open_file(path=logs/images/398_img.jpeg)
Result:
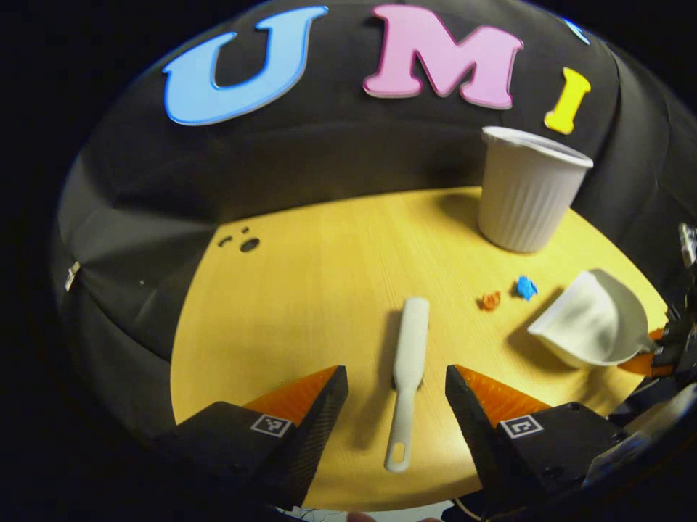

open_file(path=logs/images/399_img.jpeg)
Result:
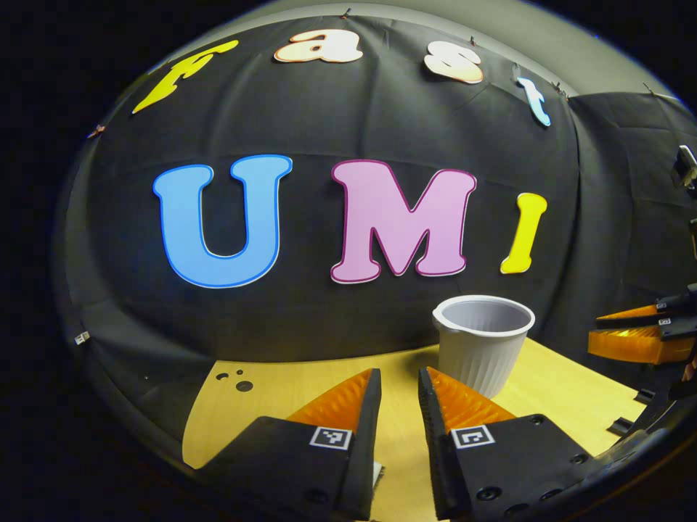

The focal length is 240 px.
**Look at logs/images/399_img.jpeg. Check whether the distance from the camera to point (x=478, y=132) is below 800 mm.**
Yes

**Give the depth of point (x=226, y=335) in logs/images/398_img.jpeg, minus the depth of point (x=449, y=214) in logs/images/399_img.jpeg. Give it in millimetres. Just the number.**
-65

